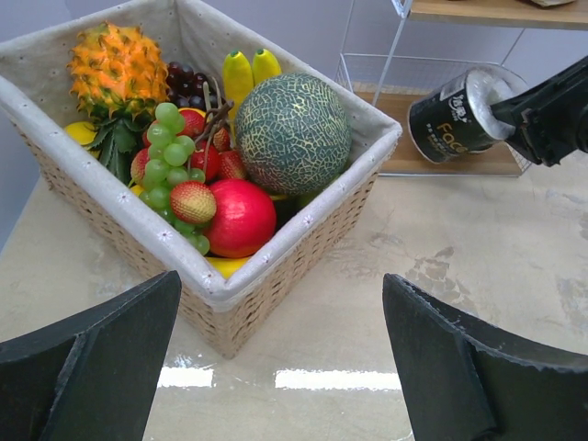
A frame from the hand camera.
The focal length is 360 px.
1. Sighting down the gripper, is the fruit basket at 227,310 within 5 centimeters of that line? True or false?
False
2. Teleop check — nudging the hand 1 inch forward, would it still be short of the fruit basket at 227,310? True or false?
True
